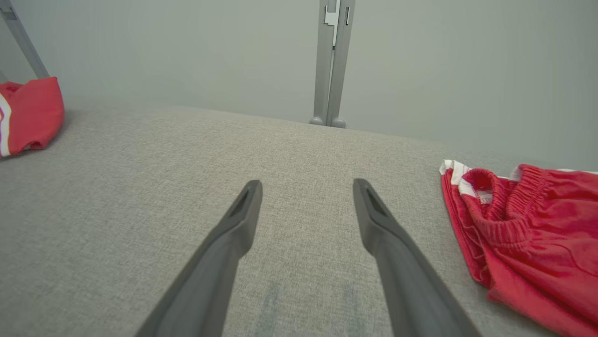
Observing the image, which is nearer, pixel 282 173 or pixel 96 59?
pixel 282 173

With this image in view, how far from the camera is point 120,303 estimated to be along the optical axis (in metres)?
0.137

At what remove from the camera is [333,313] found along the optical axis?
0.135 m

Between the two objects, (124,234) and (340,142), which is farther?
(340,142)

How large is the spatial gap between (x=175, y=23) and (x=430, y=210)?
0.617m

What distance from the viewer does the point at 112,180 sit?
22.0 centimetres

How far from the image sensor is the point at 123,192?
0.681 feet

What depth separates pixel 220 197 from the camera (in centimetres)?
20.2

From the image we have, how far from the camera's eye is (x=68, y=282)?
0.146 m

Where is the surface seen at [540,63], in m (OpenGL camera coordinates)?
(0.488, 0.247, -0.437)

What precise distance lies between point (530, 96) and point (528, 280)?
1.815ft

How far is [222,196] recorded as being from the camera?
0.203 meters

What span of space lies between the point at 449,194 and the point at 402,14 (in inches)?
16.52

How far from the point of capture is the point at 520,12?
403 mm

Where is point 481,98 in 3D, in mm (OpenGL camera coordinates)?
(401, 194, -496)

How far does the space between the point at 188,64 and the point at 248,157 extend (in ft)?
1.471

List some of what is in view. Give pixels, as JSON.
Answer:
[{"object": "jersey", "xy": [33, 113]}, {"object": "shorts", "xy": [528, 230]}]

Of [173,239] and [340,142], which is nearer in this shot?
[173,239]
